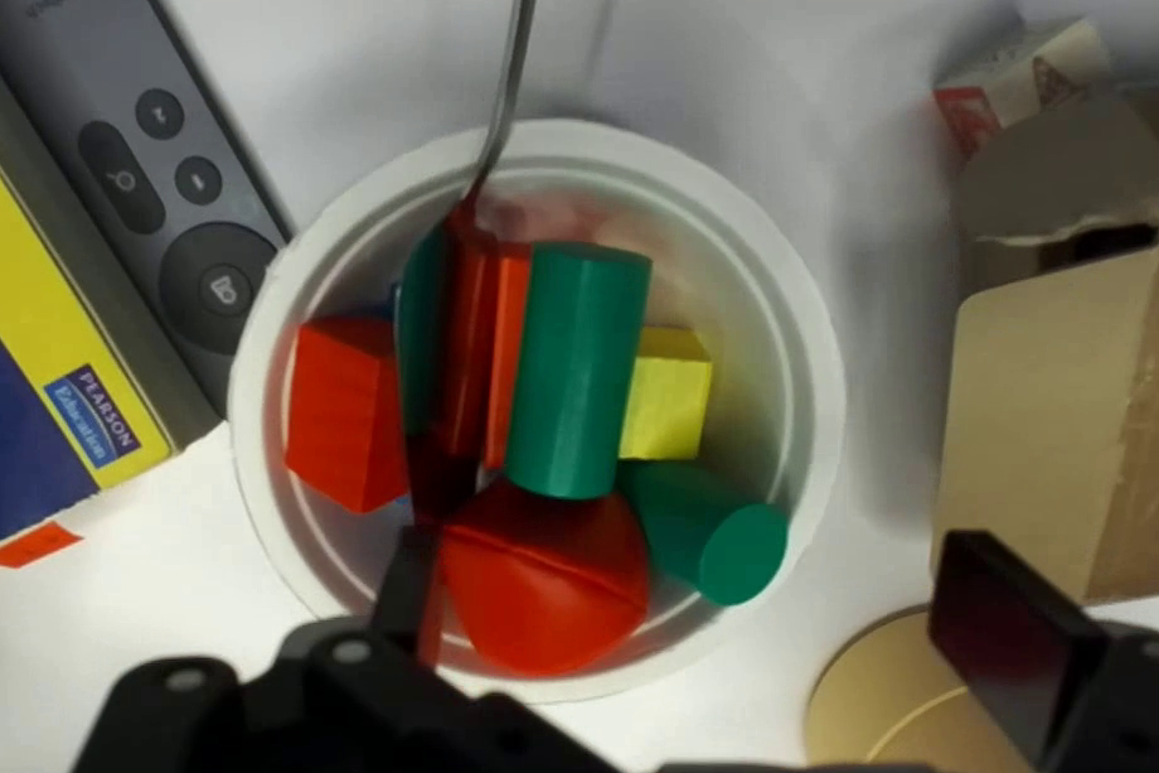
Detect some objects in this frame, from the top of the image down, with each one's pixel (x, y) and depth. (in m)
red white small box: [1044, 67], 0.234 m
red block: [514, 260], 0.239 m
green cylinder block: [585, 312], 0.218 m
yellow block: [672, 378], 0.249 m
white bowl: [775, 418], 0.249 m
red block: [459, 425], 0.259 m
red block: [345, 438], 0.225 m
green cylinder block: [725, 542], 0.237 m
red block: [538, 585], 0.235 m

